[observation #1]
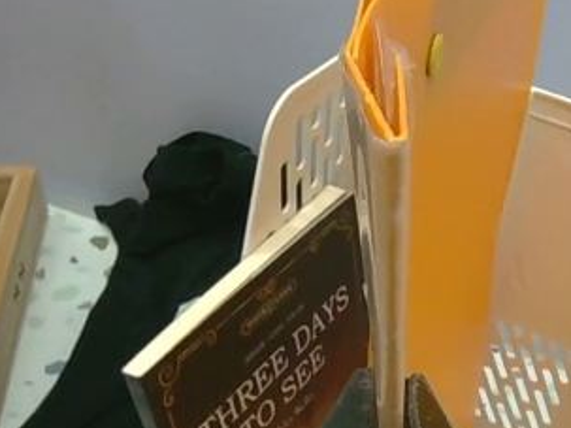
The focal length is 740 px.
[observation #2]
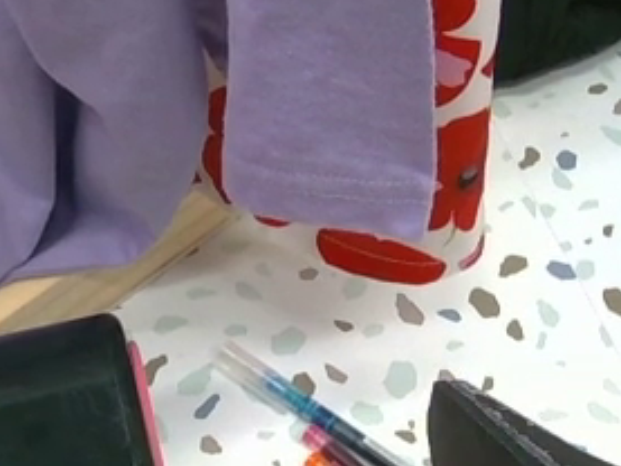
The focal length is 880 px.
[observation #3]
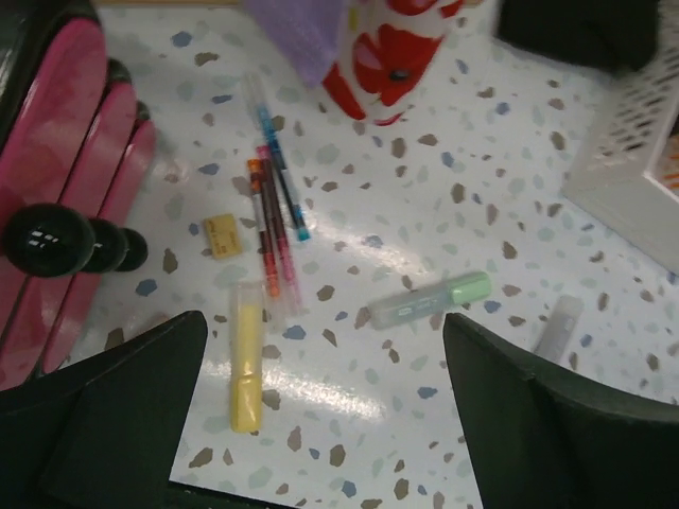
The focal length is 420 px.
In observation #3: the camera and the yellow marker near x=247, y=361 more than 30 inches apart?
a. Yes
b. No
b. No
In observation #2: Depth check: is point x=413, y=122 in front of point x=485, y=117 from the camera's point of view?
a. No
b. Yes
b. Yes
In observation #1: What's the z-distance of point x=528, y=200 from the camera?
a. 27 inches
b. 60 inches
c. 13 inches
c. 13 inches
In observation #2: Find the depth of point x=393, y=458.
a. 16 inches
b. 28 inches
a. 16 inches
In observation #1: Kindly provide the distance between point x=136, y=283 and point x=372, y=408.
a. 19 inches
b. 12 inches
a. 19 inches
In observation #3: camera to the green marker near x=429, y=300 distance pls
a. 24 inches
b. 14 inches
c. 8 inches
b. 14 inches
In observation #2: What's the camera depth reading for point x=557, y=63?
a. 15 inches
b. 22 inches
b. 22 inches
